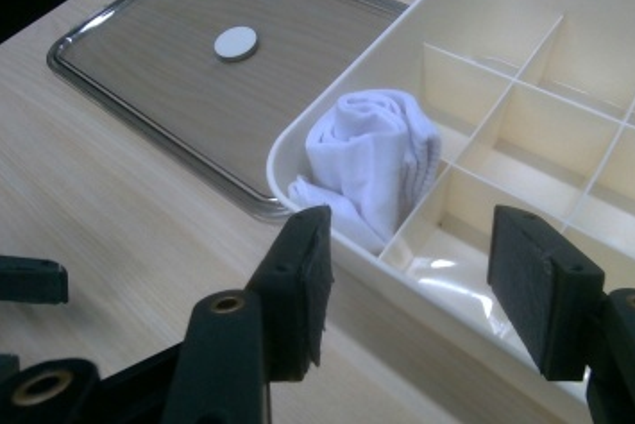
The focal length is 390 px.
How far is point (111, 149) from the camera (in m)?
0.28
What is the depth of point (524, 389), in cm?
17.1
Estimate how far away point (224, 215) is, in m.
0.24
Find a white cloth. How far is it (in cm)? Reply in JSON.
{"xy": [374, 144], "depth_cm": 16.1}
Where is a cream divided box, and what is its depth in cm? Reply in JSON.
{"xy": [582, 90], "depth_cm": 25.4}
